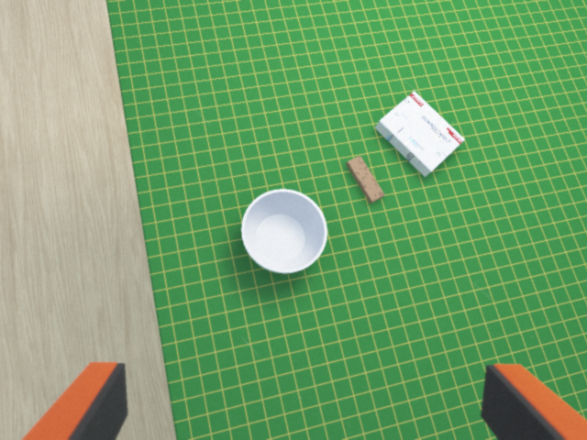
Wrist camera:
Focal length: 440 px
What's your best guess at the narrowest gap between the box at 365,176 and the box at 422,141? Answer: 4.1 cm
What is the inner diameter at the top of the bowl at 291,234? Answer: 7.6 cm
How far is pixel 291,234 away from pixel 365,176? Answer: 10.2 cm
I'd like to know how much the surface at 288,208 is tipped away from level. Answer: 51 degrees
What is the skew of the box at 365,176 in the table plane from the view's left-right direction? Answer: 61 degrees
